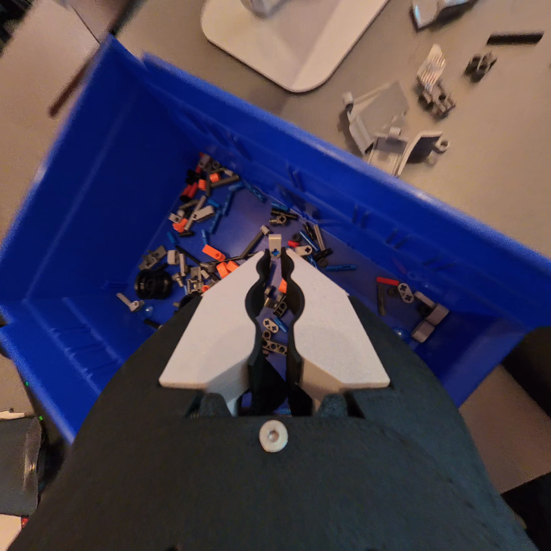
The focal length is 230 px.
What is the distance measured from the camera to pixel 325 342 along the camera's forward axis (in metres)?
0.075

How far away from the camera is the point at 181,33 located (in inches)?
10.10

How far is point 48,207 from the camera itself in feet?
0.555

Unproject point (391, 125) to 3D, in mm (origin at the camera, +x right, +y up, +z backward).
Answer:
(90, 116, -179)

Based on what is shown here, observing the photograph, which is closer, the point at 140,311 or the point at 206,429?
the point at 206,429

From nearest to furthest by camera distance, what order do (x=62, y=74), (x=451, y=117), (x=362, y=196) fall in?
(x=362, y=196)
(x=451, y=117)
(x=62, y=74)

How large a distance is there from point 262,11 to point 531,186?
0.893 feet

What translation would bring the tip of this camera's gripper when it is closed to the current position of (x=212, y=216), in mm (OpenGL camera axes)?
(-63, 44, -81)

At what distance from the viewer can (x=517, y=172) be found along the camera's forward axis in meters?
0.164

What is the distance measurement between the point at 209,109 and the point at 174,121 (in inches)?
3.27

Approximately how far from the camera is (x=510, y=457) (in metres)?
0.156

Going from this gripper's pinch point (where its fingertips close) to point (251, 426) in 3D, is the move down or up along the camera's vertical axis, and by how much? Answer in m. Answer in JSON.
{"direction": "down", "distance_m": 0.048}

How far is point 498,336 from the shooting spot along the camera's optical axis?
0.400 feet

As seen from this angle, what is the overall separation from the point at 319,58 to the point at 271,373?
0.277 m

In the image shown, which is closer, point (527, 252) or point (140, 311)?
point (527, 252)

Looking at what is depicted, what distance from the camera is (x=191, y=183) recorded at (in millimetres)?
238

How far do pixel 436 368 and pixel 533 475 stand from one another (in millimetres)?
106

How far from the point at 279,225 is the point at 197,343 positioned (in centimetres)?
15.6

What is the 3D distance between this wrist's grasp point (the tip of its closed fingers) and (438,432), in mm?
117

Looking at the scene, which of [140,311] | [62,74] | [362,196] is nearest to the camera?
[362,196]

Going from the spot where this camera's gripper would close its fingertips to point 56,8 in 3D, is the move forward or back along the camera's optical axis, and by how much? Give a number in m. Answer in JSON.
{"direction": "forward", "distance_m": 0.171}

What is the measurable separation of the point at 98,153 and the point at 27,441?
0.374 m

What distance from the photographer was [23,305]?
0.187 meters

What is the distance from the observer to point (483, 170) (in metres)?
0.170

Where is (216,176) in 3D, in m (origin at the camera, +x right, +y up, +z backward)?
(-0.057, 0.096, -0.224)

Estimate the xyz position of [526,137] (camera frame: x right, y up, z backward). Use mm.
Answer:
(178, 98, -164)

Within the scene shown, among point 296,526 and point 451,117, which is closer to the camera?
point 296,526
